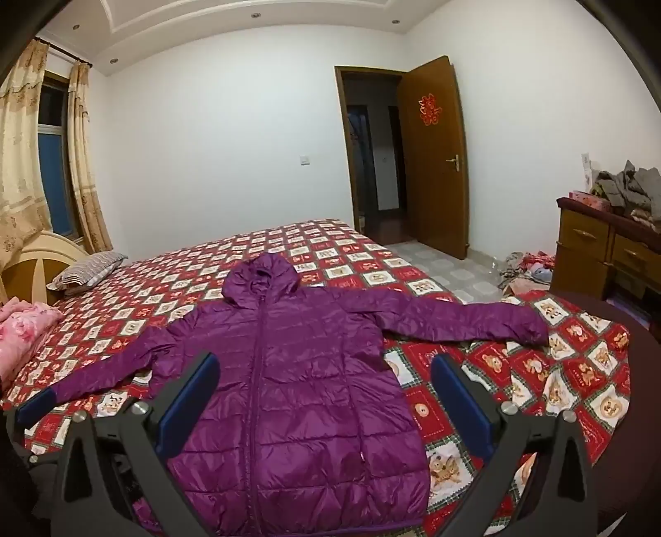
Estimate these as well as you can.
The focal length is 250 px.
| camera depth of point 280,219 (meters) | 2.41 |
| farther from camera (point 314,260 vs point 131,365) | point 314,260 |
| camera depth of point 422,244 (meters) | 2.85 |
| camera depth of point 410,142 (meters) | 2.43 |
| 3D dist point 346,200 to point 280,219 (meters) | 0.70 |
| point 131,365 → point 261,165 length (meters) | 2.18 |
| point 422,244 / point 410,142 distance (meters) | 1.20 |
| shallower of point 261,165 and point 346,200 | point 261,165 |
